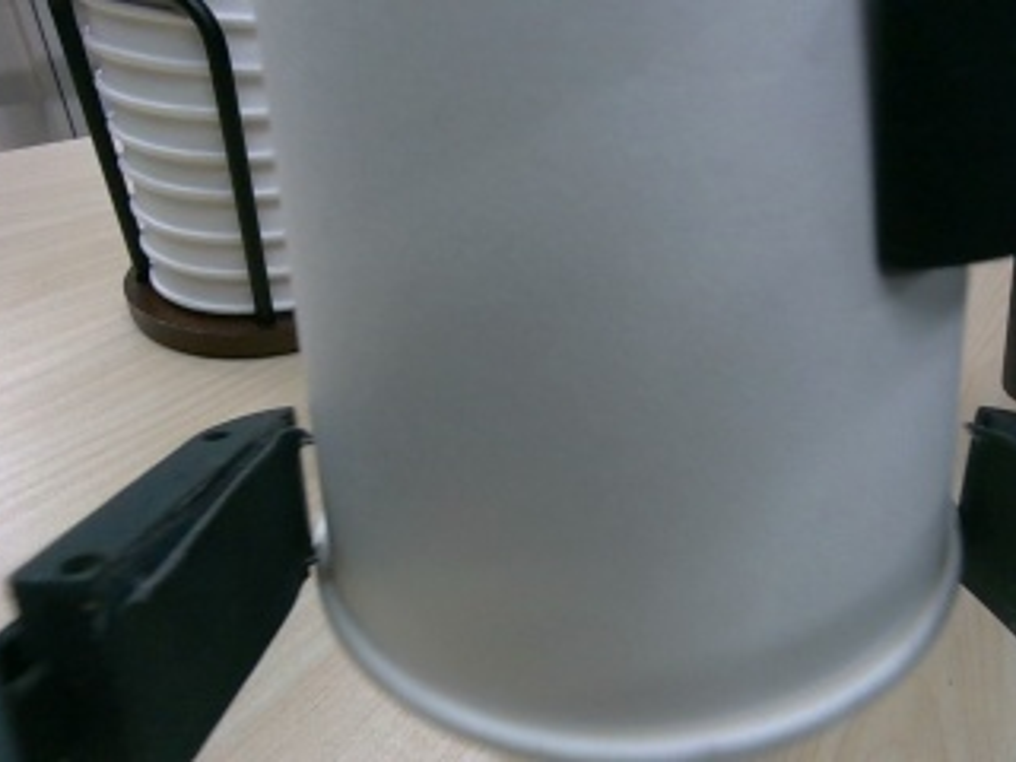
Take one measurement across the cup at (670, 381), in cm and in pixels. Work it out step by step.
Actual size ≈ 6.5 cm
Opposite edges: (312, 381), (957, 381)
Size in the image = 957 - 312 = 645 px
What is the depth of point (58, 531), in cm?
19.2
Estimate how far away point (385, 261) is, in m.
0.056
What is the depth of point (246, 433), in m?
0.081
